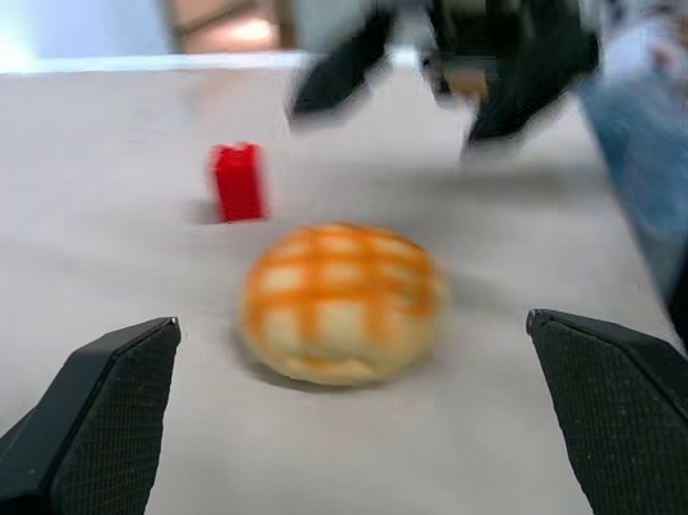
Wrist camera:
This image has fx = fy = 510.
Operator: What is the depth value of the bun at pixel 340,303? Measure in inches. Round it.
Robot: 8 in.
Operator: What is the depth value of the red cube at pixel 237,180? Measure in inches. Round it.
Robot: 12 in.
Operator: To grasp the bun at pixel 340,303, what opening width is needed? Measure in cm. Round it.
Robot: 9 cm.
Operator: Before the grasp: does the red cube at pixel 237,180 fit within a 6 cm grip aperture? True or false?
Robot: True.
